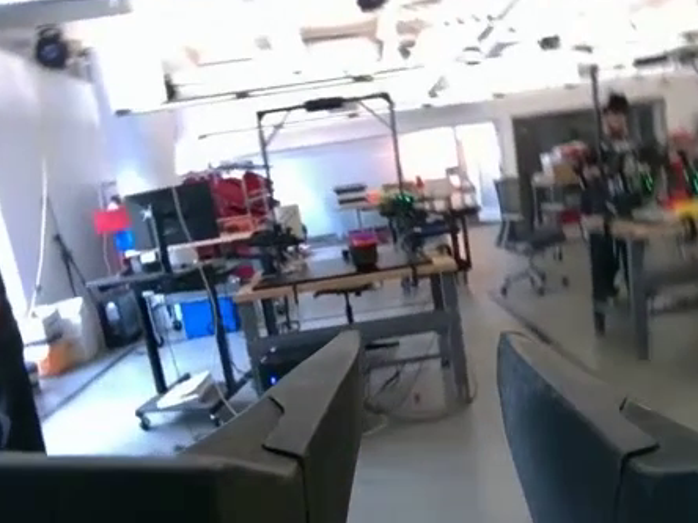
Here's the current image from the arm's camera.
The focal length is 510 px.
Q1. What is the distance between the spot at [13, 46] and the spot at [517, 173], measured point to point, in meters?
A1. Around 4.82 m.

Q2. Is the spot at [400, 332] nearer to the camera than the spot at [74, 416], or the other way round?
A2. The spot at [400, 332].

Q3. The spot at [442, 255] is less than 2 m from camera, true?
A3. No.

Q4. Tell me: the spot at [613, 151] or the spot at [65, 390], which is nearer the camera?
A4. The spot at [613, 151].

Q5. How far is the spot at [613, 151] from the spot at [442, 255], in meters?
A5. Around 1.65 m.

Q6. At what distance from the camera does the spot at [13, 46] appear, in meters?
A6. Around 4.73 m.

